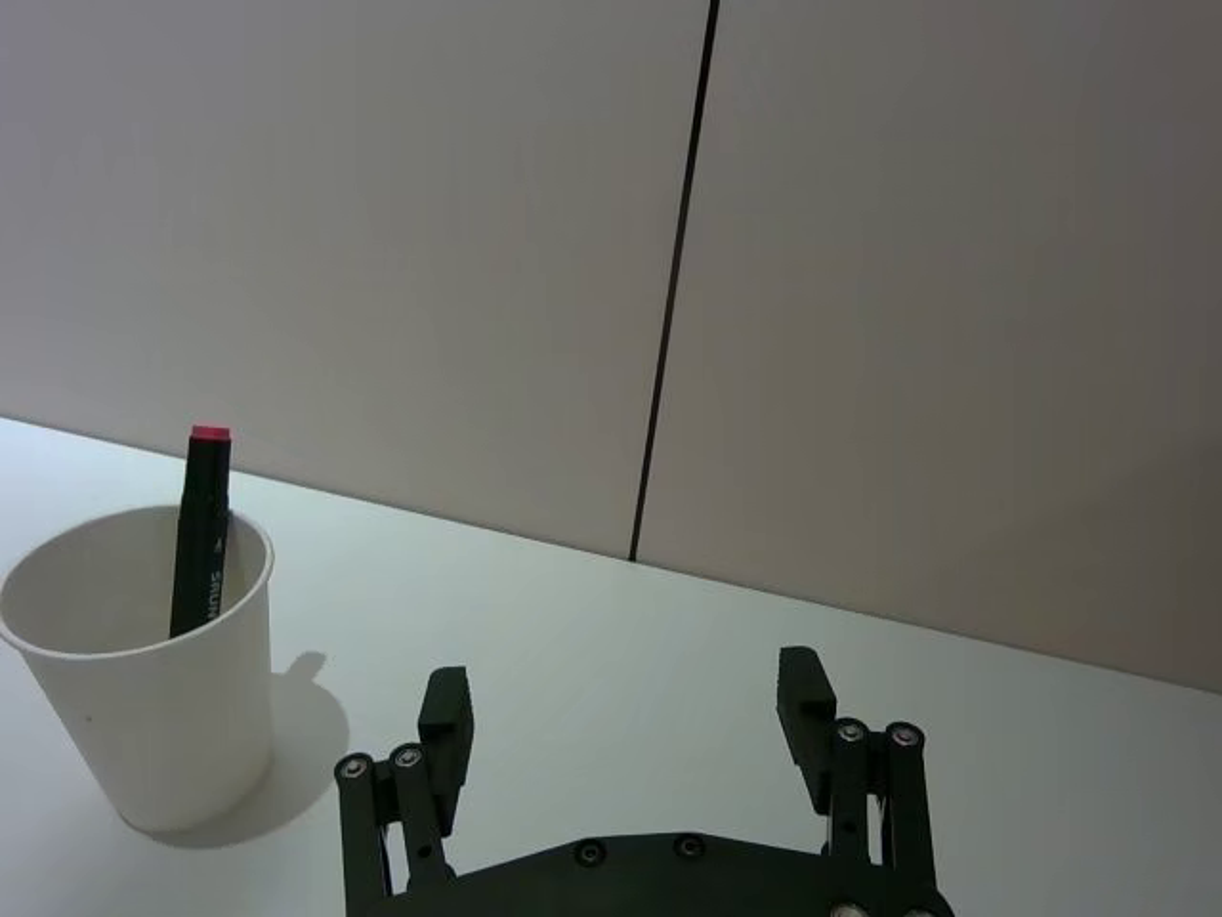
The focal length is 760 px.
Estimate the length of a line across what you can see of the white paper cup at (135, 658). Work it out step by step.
Physical size: about 12.9 cm
Edge pixels: (134, 826), (137, 510)
Size in the image = sqrt((137 - 134)^2 + (826 - 510)^2) = 316 px
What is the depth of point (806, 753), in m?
0.157
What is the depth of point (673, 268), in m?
0.404
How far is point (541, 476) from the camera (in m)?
0.489
